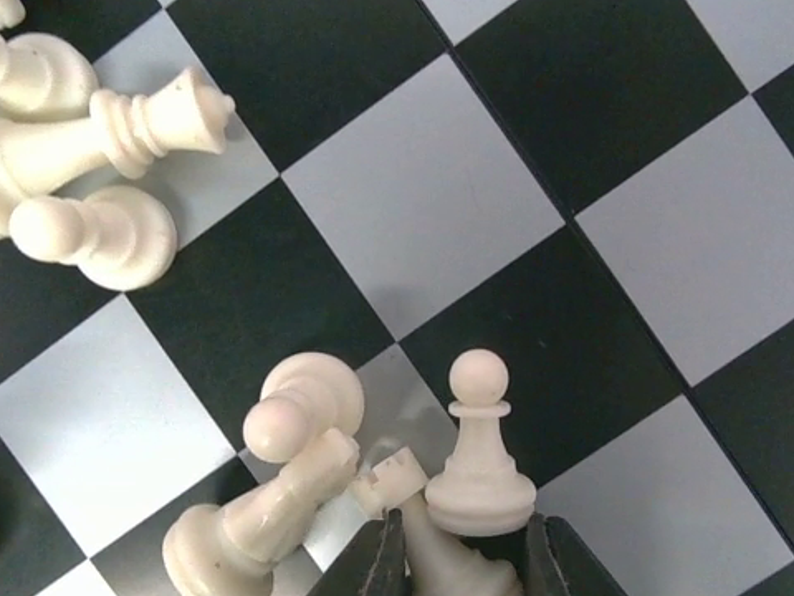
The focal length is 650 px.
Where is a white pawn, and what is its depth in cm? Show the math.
Position in the image: (477, 499)
Endpoints: (451, 370), (491, 536)
Span in the image = √((491 - 451)² + (536 - 370)²) = 171 px
Actual span ≈ 2.4 cm
Distance from the camera = focal length × actual span / span in the image = 650 × 2.4 / 171 = 9.1 cm
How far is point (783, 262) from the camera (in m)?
0.10
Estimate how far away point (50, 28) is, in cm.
10.0
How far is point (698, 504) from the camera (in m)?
0.10
